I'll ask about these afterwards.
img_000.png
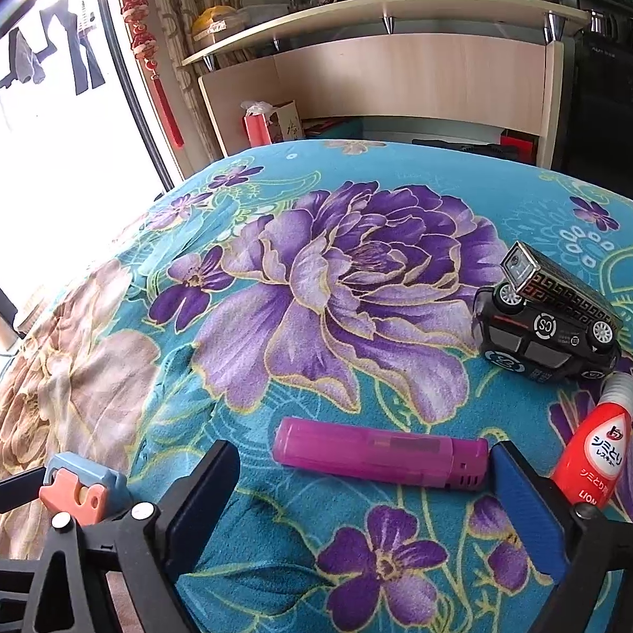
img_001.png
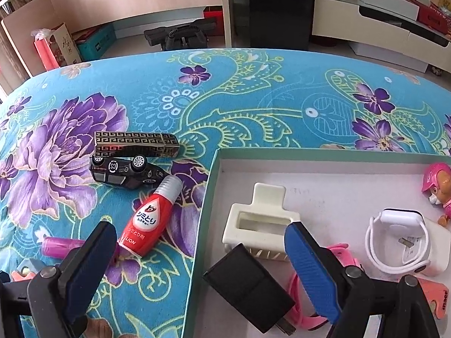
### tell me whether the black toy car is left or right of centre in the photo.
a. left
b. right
a.

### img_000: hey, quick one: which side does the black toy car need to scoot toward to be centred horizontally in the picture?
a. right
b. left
b.

